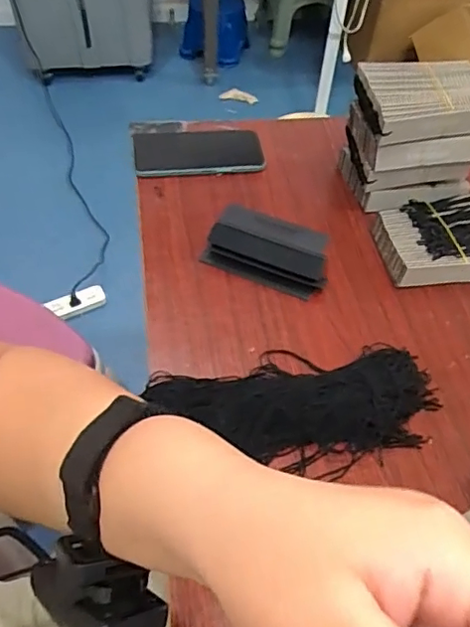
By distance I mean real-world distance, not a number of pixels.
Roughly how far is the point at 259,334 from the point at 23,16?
1.964 meters

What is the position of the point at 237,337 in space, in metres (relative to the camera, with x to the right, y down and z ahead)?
(0.003, 0.022, 0.546)

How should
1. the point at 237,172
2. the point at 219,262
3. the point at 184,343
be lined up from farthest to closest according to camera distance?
the point at 237,172 → the point at 219,262 → the point at 184,343

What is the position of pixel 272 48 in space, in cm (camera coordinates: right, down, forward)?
(15.6, -109.7, 222.1)

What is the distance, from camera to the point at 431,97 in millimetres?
563

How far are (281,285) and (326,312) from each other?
55 millimetres

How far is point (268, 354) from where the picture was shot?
537 millimetres

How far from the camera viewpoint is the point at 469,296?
23.21 inches

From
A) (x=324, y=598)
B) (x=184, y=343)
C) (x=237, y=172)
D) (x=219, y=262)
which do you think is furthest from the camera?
(x=237, y=172)

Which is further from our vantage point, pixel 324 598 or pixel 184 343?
pixel 184 343

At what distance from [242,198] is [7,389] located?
0.416 meters

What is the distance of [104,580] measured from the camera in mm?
251

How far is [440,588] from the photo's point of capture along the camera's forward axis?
15.9cm

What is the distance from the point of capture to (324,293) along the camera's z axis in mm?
583

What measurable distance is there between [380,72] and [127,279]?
3.363 ft

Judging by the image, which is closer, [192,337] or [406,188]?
[192,337]

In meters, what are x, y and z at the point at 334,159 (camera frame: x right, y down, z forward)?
(0.132, -0.205, 0.721)

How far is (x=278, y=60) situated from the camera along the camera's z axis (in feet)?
7.212

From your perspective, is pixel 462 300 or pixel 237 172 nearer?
pixel 462 300

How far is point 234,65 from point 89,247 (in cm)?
94.3

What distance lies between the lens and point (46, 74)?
2.142 meters

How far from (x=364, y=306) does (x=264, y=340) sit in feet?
0.375

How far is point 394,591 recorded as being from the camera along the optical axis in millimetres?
161
